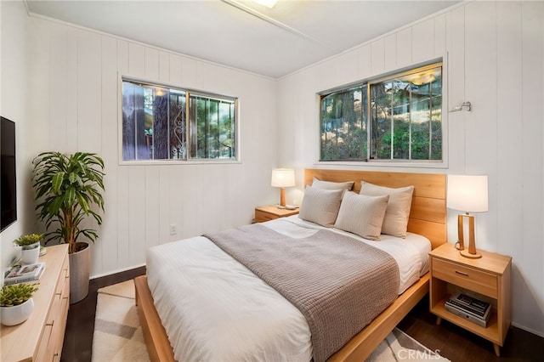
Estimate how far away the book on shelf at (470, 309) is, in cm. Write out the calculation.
Edge pixels: (449, 297), (489, 316)
Actual size ~ 34.2 cm
Size in the image = sqrt((489 - 449)**2 + (316 - 297)**2) = 44 px
Focal length ~ 250 px
Distance = focal length * actual size / size in the image = 250 * 34.2 / 44 = 194.3 cm
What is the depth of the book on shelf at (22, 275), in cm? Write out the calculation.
Edge pixels: (4, 276), (44, 270)
Actual size ~ 25.3 cm
Size in the image = sqrt((44 - 4)**2 + (276 - 270)**2) = 40 px
Distance = focal length * actual size / size in the image = 250 * 25.3 / 40 = 158.1 cm
